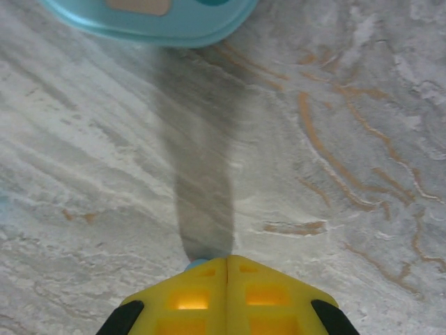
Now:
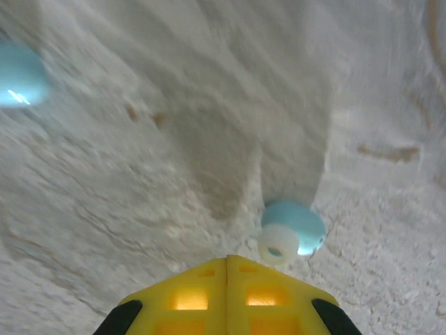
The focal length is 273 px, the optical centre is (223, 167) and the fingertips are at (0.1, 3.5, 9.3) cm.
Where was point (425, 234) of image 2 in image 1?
[350, 295]
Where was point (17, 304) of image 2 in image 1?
out of view
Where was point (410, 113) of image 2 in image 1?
[307, 194]
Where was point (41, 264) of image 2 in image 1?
[12, 332]
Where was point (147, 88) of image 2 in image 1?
[76, 197]
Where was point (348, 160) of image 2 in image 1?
[257, 237]
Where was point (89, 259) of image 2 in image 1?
[50, 326]
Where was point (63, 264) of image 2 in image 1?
[30, 331]
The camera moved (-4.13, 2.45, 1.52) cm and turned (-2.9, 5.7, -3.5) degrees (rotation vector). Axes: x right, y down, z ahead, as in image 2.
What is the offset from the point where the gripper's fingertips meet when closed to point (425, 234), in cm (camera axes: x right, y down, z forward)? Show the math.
Match in image 1: (350, 295)
Lens distortion: small
Without the rotation = (350, 295) rotated by (2.9, -5.7, 3.5) degrees = (309, 280)
Disparity in x = 309 - 425 = -116 px
Pixels from centre = 309 - 223 = 86 px
Depth = (focal length * move right - pixels from centre * move ahead) / disparity = (273 * (-4.13) - 86 * 1.52) / (-116) = (-1127.49 - 130.72) / (-116) = -1258.21 / (-116) = 10.8 cm
Right of the camera = (x - centre x) * depth / focal length = (425 - 223) * 10.8 / 273 = 8.0 cm
Down from the camera = (y - centre y) * depth / focal length = (234 - 167) * 10.8 / 273 = 2.7 cm
Offset = (right, down, depth) - fingertips = (8.0, 2.7, 10.8) - (0.1, 3.5, 9.3) = (7.9, -0.8, 1.5) cm
Is that point where the fingertips would close? no
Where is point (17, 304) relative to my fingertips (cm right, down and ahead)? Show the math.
Match in image 1: out of view, so can't triangulate
Depth ≈ 9.5 cm
Right of the camera = (x - centre x) * depth / focal length = (17 - 223) * 9.5 / 273 = -7.2 cm
Down from the camera = (y - centre y) * depth / focal length = (304 - 167) * 9.5 / 273 = 4.8 cm
Offset = (right, down, depth) - fingertips = (-7.2, 4.8, 9.5) - (0.1, 3.5, 9.3) = (-7.3, 1.3, 0.2) cm
Is that point where the fingertips would close? no
